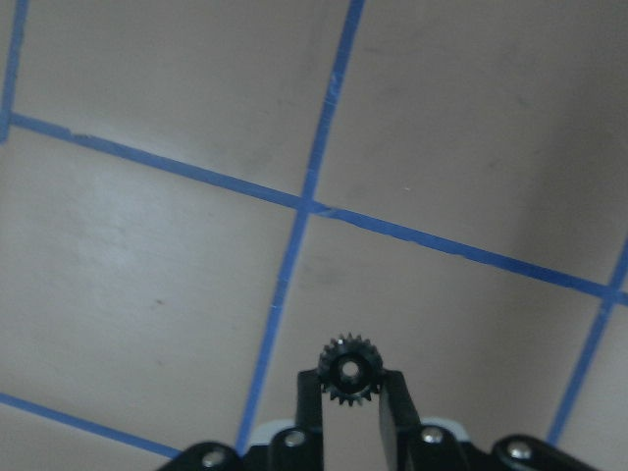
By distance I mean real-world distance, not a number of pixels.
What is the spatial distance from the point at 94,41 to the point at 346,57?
7.45 inches

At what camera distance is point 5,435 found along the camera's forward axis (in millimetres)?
406

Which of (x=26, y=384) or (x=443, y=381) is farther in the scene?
(x=26, y=384)

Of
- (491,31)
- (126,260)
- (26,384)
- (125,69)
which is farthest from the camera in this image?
(26,384)

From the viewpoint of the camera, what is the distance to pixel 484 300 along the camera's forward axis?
34.9 cm

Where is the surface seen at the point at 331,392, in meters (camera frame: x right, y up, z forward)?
(0.005, -0.051, 0.149)

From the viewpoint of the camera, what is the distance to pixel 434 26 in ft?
1.047

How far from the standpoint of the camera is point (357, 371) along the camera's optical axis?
0.497 ft

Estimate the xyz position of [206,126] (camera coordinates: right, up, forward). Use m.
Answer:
(-0.083, 0.083, 0.345)

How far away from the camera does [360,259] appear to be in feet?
1.153

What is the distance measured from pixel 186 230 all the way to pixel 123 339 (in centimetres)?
11.0

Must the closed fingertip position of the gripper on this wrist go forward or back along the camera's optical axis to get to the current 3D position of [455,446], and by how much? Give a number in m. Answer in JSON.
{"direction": "back", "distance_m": 0.051}

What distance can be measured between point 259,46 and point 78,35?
0.452 ft

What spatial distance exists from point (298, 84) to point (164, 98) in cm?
10.2

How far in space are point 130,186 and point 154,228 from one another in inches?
1.44

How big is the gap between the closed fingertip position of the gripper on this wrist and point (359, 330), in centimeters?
20.3

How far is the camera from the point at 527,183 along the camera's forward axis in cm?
33.1

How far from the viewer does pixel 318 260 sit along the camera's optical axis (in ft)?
1.164

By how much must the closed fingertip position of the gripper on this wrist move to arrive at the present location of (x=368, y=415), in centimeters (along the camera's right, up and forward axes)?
(3.1, -8.9, 21.2)

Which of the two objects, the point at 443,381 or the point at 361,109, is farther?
the point at 443,381

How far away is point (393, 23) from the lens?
0.321 metres

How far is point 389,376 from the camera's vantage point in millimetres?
152

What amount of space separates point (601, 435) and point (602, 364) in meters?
0.060

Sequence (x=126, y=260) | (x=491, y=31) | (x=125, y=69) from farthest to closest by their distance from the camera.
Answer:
(x=126, y=260), (x=125, y=69), (x=491, y=31)

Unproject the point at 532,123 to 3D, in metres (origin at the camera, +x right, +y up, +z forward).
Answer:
(0.154, 0.080, 0.324)

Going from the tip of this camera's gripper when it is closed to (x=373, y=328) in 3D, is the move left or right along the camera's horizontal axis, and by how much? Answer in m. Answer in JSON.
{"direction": "right", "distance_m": 0.033}
